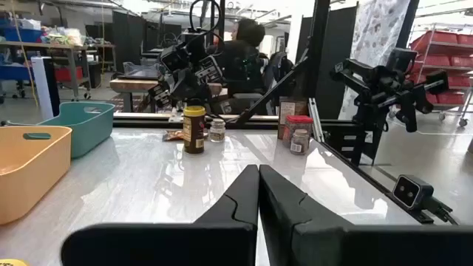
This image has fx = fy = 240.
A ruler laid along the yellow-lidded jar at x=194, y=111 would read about 11.1 cm.
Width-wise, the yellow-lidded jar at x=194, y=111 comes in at 4.6 cm.
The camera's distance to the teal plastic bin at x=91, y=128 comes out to 52.9 cm.
